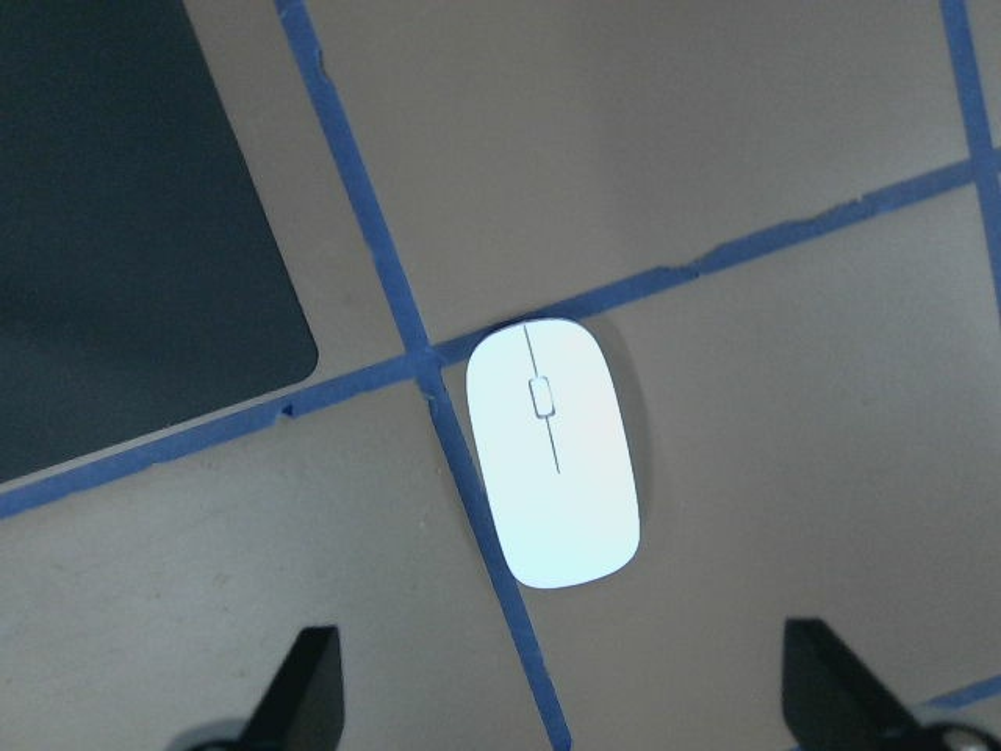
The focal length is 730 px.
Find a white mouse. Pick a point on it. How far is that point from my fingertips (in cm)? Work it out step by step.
Where the fingertips would meet: at (557, 637), depth ~ 16.0 cm
White mouse: at (543, 406), depth ~ 28.1 cm
Forward = object depth - fingertip depth = 28.1 - 16.0 = 12.1 cm
Right of the fingertips ~ 0.4 cm
Down from the fingertips ~ -4.6 cm
Straight-line distance = sqrt(forward**2 + right**2 + down**2) = sqrt(12.1**2 + 0.4**2 + (-4.6)**2) = 13.0 cm
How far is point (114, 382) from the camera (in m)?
0.282
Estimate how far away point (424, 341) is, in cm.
29.0
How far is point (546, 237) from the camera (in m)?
0.284
